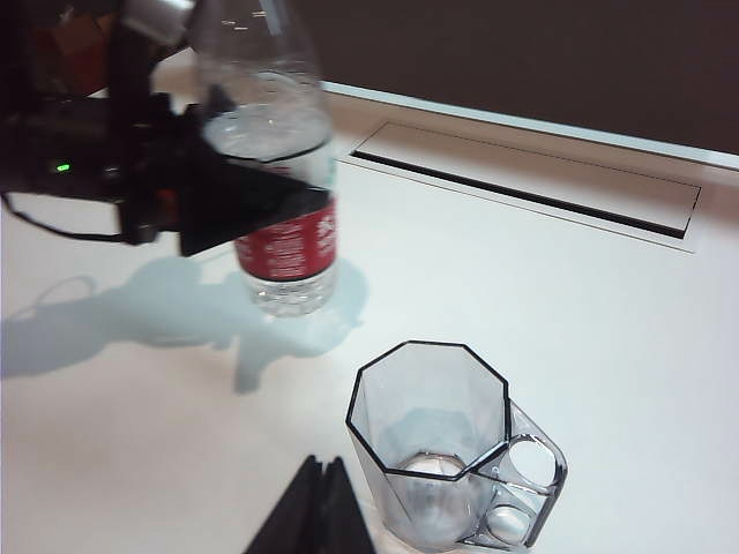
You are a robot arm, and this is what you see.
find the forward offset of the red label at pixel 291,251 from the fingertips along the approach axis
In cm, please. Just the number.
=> 21
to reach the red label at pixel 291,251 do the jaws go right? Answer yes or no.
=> no
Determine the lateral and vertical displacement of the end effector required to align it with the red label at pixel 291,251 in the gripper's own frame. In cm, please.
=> left by 5 and down by 7
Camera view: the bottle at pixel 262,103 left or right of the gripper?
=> left
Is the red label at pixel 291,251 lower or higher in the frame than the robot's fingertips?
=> higher
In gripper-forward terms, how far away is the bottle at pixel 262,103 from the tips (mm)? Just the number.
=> 206
